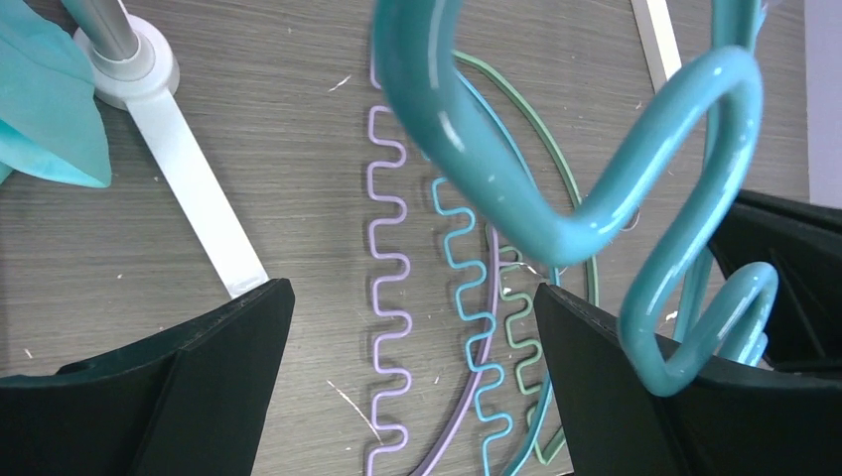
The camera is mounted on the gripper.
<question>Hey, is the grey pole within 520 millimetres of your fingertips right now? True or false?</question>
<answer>true</answer>
